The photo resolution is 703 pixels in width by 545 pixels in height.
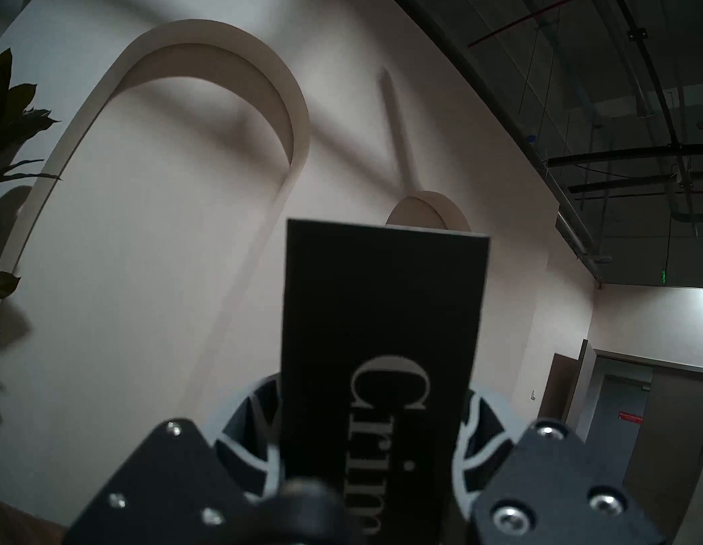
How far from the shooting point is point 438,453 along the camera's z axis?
8.0 centimetres

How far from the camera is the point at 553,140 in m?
4.14

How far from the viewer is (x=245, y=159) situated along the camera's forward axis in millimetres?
1433

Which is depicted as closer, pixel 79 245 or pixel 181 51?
pixel 79 245

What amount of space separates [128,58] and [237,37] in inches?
17.37

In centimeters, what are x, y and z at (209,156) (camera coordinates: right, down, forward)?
(-60.5, -49.0, 135.1)

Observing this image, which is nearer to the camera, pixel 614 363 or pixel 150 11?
pixel 150 11

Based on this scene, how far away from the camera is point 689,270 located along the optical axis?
408.3 centimetres

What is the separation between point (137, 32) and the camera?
39.23 inches

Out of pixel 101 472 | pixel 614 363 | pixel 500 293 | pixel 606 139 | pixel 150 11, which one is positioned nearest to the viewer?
pixel 150 11

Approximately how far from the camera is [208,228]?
1360 millimetres

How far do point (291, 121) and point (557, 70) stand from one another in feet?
11.71

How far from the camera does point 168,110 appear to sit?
125.2cm

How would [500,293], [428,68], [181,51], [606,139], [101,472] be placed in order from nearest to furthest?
[101,472] → [181,51] → [428,68] → [500,293] → [606,139]

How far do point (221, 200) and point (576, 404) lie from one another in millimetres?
3636

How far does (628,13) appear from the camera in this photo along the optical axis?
103.0 cm

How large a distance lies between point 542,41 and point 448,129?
251.4 centimetres

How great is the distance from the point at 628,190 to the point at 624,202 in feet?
0.94

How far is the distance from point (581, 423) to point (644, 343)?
2297 mm

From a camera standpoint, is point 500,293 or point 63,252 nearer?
point 63,252

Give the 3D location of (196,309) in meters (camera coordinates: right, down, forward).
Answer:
(-0.644, 0.152, 1.336)

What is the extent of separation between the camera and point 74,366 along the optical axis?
43.03 inches

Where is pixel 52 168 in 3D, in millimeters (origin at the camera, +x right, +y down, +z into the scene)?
(-1032, -357, 965)
